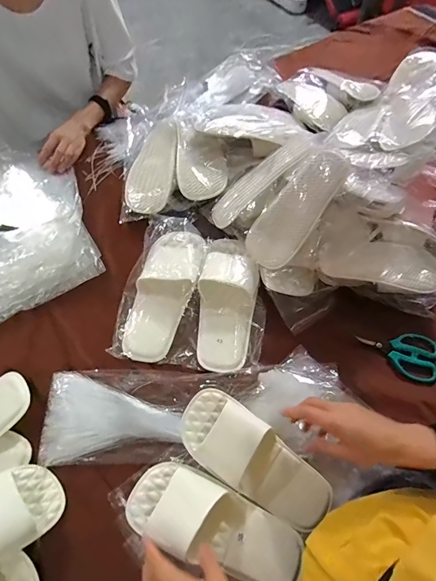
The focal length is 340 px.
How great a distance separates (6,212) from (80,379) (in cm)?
42.5

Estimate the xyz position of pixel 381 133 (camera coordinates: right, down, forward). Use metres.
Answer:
(0.337, -0.324, 0.707)

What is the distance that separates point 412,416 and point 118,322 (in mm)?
528

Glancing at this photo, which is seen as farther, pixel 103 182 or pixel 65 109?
pixel 65 109

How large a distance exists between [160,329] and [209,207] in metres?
0.278

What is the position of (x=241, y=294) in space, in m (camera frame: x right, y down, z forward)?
(0.043, 0.007, 0.613)

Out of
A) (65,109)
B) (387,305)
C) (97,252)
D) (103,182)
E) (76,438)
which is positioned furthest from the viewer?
(65,109)

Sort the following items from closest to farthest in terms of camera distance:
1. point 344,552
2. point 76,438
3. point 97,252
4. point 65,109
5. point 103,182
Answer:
point 344,552 < point 76,438 < point 97,252 < point 103,182 < point 65,109

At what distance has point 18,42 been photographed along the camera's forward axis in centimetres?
78.9

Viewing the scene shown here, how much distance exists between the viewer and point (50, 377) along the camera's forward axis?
576 mm

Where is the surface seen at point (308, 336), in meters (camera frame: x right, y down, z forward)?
(0.165, 0.085, 0.609)

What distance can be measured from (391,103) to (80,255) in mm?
794

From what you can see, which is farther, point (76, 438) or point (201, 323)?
point (201, 323)

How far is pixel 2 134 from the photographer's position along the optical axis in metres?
0.913

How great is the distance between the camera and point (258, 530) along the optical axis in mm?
454

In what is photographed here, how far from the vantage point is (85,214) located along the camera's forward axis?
0.743 m

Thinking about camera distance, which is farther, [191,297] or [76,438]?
[191,297]

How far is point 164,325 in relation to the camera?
0.613 meters

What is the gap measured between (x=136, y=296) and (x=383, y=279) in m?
0.452

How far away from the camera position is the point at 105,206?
75.5 centimetres

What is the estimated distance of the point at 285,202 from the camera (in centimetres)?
61.1

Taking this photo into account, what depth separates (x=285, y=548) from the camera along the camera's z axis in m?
0.444

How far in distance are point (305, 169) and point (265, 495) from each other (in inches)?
20.83
